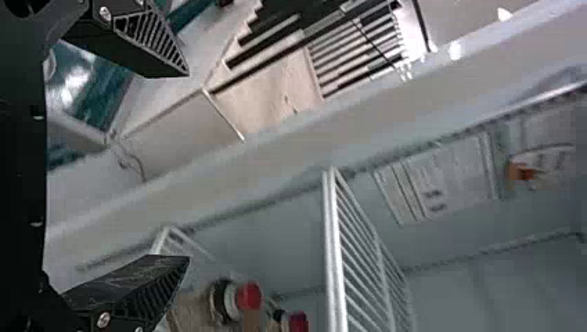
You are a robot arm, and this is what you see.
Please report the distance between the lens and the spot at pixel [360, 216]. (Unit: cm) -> Around 42.7 cm
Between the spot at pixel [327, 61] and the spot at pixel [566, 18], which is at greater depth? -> The spot at pixel [327, 61]
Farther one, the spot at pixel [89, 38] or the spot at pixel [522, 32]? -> The spot at pixel [522, 32]
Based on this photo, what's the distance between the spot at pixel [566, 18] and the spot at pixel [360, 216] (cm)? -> Around 30.0 cm
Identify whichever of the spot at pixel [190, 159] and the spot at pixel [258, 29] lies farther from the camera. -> The spot at pixel [258, 29]
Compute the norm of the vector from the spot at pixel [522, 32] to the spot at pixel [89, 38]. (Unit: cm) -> Around 33.7 cm
